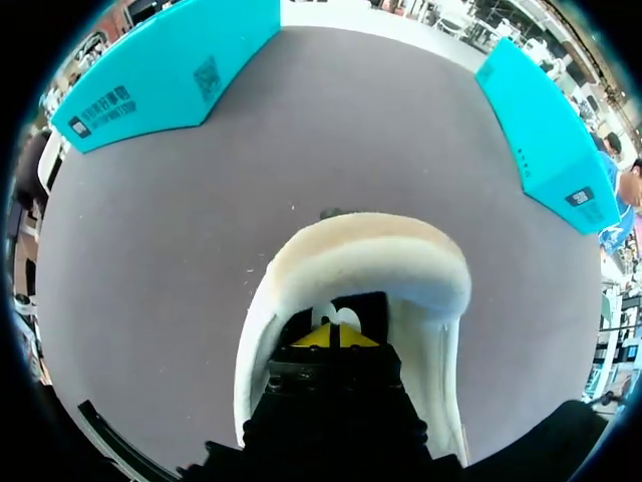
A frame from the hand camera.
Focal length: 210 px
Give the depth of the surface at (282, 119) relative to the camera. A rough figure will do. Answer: 17 centimetres
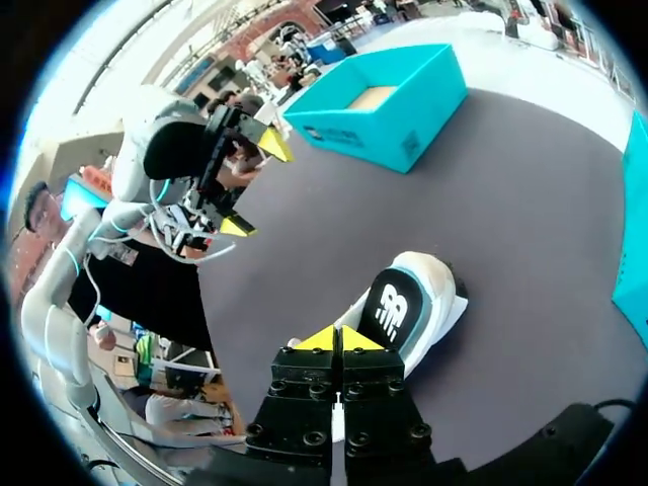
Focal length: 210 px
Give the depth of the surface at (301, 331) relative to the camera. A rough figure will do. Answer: 35 centimetres
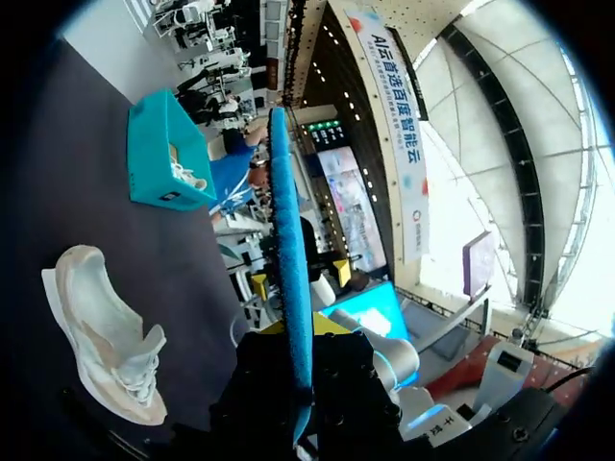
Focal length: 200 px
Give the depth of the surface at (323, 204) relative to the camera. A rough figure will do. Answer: 721 centimetres
